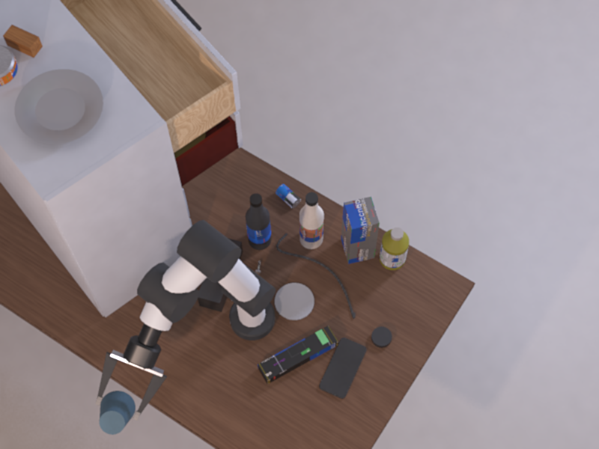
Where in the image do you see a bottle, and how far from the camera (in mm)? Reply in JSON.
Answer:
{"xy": [311, 222], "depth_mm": 2478}

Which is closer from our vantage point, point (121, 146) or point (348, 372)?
point (121, 146)

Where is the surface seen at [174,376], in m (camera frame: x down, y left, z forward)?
(0.370, 0.304, 2.465)

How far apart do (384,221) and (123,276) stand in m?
1.31

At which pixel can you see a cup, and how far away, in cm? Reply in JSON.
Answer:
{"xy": [116, 411], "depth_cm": 207.9}

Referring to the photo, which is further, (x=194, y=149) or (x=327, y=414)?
(x=327, y=414)

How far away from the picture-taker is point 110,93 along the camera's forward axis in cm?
206.5

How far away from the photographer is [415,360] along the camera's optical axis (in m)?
2.48

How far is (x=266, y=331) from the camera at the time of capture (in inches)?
97.69

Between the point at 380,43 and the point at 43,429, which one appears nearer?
the point at 43,429

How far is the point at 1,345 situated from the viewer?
10.923ft

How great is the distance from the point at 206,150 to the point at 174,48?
244mm

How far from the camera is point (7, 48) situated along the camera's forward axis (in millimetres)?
2074

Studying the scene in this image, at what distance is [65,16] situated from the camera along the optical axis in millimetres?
2149

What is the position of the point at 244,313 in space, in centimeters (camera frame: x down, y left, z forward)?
(21.2, 13.0, 240.8)

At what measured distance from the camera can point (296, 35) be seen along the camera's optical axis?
3.86 metres

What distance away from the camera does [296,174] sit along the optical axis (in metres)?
3.60

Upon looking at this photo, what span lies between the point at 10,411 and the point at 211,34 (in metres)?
1.57

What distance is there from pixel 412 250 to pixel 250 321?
47.0 centimetres
